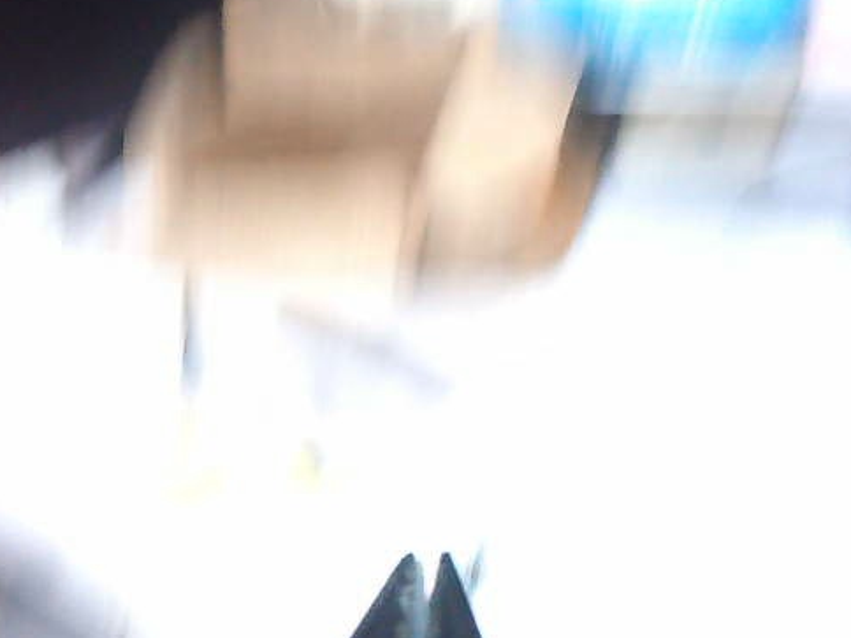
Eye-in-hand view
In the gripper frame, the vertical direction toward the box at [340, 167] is down.
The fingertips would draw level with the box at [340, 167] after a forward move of 10.9 in.
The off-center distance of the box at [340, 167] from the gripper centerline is 3.0 in left.
